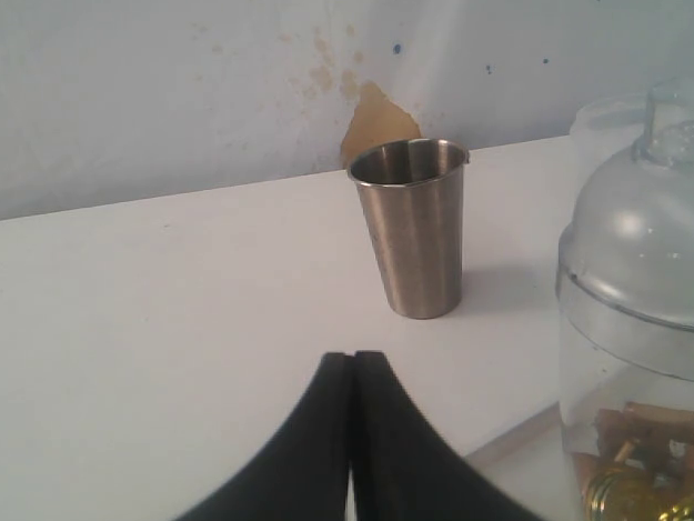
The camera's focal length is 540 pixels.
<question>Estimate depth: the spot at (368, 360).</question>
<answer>approximately 11.1 cm</answer>
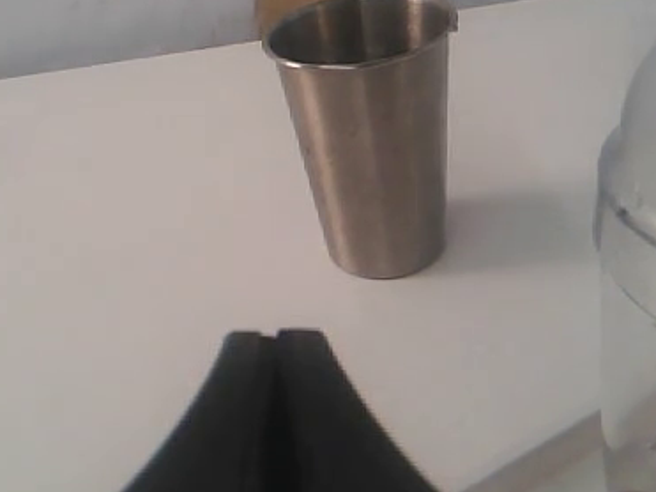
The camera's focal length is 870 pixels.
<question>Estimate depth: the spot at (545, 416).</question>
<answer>approximately 37.0 cm</answer>
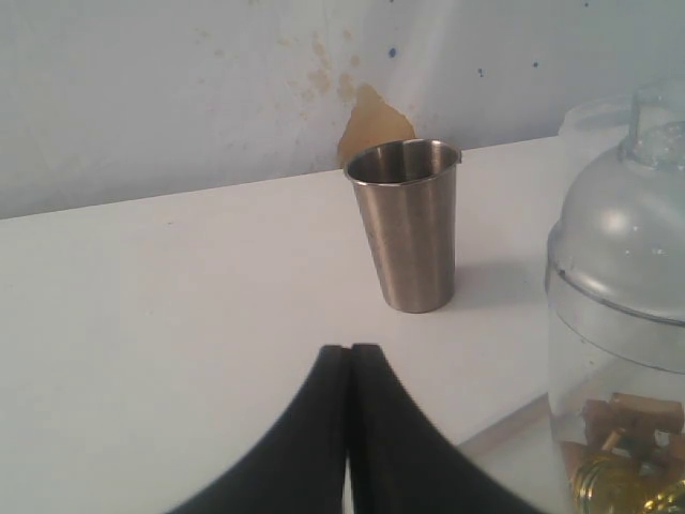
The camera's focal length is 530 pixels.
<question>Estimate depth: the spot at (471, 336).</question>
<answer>approximately 40.8 cm</answer>
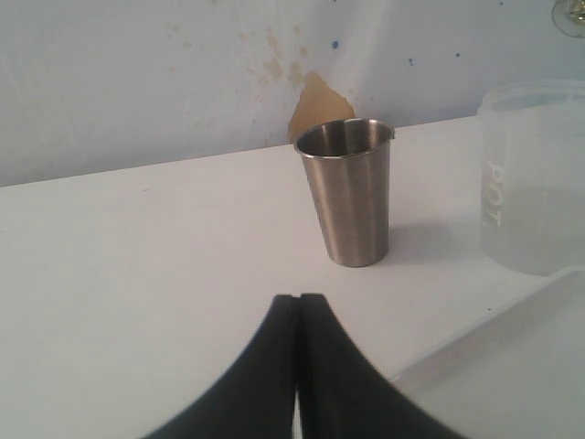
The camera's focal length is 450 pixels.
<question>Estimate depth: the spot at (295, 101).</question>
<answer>approximately 76.3 cm</answer>
